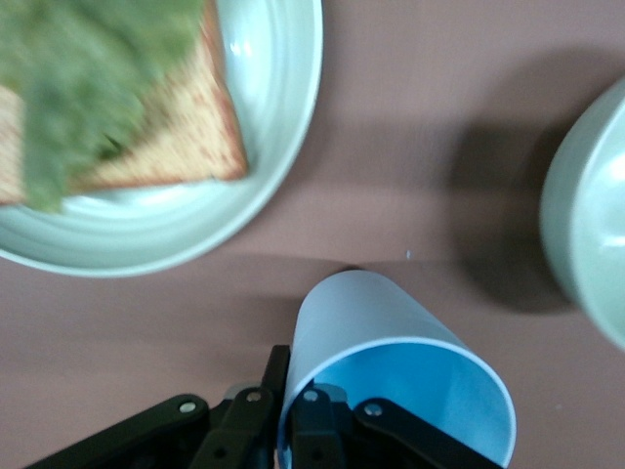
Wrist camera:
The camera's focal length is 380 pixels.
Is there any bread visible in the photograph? Yes, there is.
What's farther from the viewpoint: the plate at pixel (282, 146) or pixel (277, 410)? The plate at pixel (282, 146)
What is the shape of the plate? The plate is round.
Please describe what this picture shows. A black robotic gripper grasps a blue cup above a brownish surface, near a pale green plate holding bread topped with a leafy green item, with part of a pale green dish visible at the right.
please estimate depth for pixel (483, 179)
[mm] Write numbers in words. One hundred eighty-nine millimetres
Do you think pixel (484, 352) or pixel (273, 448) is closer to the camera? Pixel (273, 448)
